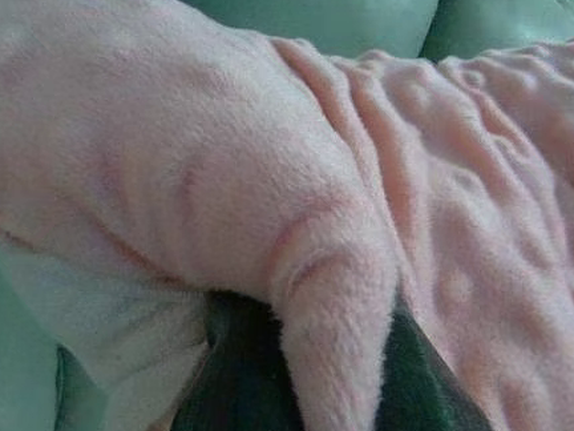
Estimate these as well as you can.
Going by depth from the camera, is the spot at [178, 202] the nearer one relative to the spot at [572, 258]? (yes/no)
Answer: yes
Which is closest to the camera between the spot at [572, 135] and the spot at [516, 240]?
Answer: the spot at [516, 240]
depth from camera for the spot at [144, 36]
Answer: about 8.8 centimetres
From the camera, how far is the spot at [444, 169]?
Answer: about 12.9 centimetres
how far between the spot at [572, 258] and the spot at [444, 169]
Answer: about 4.0 centimetres
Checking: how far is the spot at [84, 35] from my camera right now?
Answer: about 8.9 centimetres
